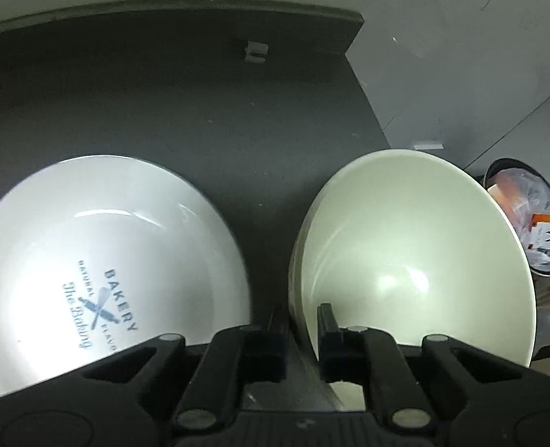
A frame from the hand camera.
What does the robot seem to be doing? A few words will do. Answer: Handling a bowl
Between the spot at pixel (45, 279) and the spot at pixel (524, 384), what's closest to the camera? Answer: the spot at pixel (524, 384)
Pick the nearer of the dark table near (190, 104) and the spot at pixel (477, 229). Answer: the spot at pixel (477, 229)
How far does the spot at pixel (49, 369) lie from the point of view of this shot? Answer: roughly 16.6 centimeters
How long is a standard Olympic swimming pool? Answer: A standard Olympic swimming pool is 50 metres long.
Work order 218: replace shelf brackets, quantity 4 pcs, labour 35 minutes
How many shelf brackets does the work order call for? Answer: The work order calls for 4 pcs.
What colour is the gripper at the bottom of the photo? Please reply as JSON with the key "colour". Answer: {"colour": "black"}
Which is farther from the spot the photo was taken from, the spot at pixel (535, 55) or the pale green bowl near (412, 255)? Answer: the spot at pixel (535, 55)
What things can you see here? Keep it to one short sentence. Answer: There is a printed plate or shallow dish, a deeper bowl, a dark table, a bin with plastic in it and a black gripper.
